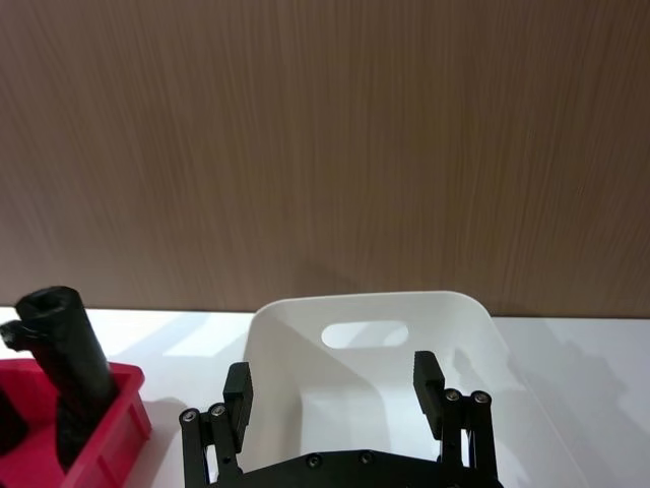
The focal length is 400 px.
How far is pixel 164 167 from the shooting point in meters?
0.426

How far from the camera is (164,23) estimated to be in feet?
1.161

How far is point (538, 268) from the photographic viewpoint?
43.9cm

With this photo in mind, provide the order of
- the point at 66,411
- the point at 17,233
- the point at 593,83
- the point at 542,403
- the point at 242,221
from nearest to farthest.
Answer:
the point at 66,411 < the point at 593,83 < the point at 542,403 < the point at 242,221 < the point at 17,233

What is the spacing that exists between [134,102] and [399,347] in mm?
351

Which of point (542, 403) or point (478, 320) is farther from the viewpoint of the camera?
point (542, 403)

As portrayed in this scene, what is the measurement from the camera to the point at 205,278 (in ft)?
1.634

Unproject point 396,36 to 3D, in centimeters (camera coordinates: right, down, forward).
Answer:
(6.2, -17.6, 33.6)

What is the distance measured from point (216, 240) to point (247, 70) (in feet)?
0.632

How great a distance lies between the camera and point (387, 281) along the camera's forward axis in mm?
471

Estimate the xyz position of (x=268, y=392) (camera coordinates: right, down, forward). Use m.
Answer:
(-0.047, 0.128, 0.344)

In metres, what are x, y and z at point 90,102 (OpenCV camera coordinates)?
(-0.234, -0.143, 0.398)

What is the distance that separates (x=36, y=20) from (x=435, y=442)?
52.3 centimetres

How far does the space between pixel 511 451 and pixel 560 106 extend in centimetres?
28.7

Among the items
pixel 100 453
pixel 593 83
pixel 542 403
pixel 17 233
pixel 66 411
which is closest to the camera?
pixel 100 453

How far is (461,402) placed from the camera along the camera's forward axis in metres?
0.139

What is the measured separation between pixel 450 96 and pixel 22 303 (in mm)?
380

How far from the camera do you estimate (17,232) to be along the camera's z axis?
49.1 centimetres

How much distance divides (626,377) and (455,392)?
1.191 feet

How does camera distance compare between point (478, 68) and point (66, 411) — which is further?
point (478, 68)

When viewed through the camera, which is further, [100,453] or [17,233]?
[17,233]

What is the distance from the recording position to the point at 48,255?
19.88 inches

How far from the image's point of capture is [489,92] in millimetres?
350
